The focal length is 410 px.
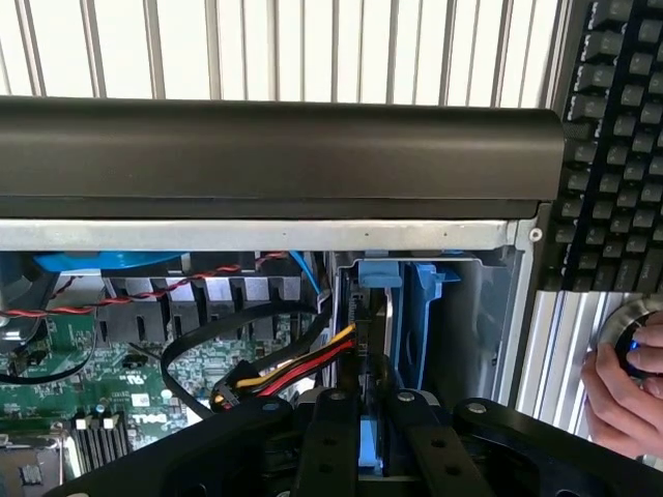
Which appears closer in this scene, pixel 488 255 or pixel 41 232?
pixel 41 232

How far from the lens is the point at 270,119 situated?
132 mm

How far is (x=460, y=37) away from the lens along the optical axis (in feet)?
0.937

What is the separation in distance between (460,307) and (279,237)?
119 mm

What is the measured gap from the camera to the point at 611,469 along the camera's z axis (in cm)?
7.7

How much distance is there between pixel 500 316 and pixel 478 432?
3.35 inches

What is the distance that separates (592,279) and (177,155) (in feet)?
1.001

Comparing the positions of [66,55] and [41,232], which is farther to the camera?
[66,55]

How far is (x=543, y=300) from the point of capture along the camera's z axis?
0.351 meters

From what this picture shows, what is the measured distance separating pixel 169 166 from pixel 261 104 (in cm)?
3.6

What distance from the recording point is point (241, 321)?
8.23 inches

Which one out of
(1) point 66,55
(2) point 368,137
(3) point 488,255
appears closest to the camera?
(2) point 368,137

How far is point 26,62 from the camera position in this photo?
0.882ft

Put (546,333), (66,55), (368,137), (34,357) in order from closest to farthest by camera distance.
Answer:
(368,137)
(66,55)
(34,357)
(546,333)

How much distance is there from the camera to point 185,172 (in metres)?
0.131

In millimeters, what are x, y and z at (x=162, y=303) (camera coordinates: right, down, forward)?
(-93, 28, 224)

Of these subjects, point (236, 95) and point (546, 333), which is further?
point (546, 333)

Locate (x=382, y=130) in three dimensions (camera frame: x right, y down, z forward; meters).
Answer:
(0.017, -0.040, 0.134)

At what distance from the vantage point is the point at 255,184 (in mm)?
133

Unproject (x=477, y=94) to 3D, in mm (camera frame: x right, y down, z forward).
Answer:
(105, -114, 293)

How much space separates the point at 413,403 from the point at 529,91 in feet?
0.902

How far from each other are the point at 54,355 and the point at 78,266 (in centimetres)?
21.3

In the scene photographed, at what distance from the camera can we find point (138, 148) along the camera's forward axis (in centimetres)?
12.8
